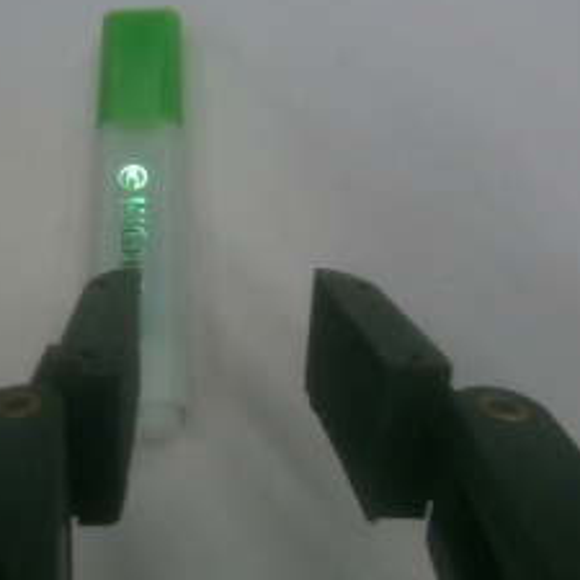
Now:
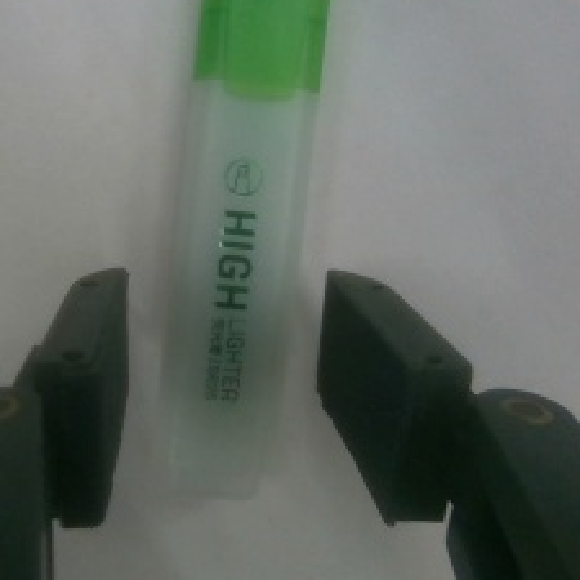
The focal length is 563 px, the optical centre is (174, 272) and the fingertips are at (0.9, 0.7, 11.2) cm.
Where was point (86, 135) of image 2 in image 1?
[26, 184]
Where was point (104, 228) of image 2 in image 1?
[43, 246]
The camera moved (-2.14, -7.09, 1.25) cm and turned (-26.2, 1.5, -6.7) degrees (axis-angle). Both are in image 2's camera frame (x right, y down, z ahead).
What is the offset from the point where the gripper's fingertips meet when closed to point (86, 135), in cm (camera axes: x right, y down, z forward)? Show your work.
Match in image 1: (26, 184)
Lens distortion: small
Corrected for the turn = (26, 184) rotated by (26.2, -1.5, 6.7) degrees = (7, -149)
Disparity in y = -149 - 135 = -284 px
Pixels from centre = -149 - 272 = -421 px
Depth = (focal length * move down - pixels from centre * move ahead) / disparity = (563 * (-7.09) - (-421) * 1.25) / (-284) = (-3991.67 - (-526.25)) / (-284) = -3465.42 / (-284) = 12.2 cm
Right of the camera = (x - centre x) * depth / focal length = (86 - 174) * 12.2 / 563 = -1.9 cm
Down from the camera = (y - centre y) * depth / focal length = (135 - 272) * 12.2 / 563 = -3.0 cm
From the fingertips = (right, down, depth) - fingertips = (-1.9, -3.0, 12.2) - (0.9, 0.7, 11.2) = (-2.8, -3.7, 1.0) cm
Between the fingers? no
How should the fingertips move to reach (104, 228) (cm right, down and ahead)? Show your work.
Match in image 1: (43, 246)
Lens distortion: small
Corrected for the turn = (43, 246) rotated by (26.2, -1.5, 6.7) degrees = (28, -59)
Disparity in y = -59 - 228 = -287 px
Pixels from centre = -59 - 272 = -331 px
Depth = (focal length * move down - pixels from centre * move ahead) / disparity = (563 * (-7.09) - (-331) * 1.25) / (-287) = (-3991.67 - (-413.75)) / (-287) = -3577.92 / (-287) = 12.5 cm
Right of the camera = (x - centre x) * depth / focal length = (104 - 174) * 12.5 / 563 = -1.6 cm
Down from the camera = (y - centre y) * depth / focal length = (228 - 272) * 12.5 / 563 = -1.0 cm
From the fingertips = (right, down, depth) - fingertips = (-1.6, -1.0, 12.5) - (0.9, 0.7, 11.2) = (-2.5, -1.7, 1.3) cm
Between the fingers? no
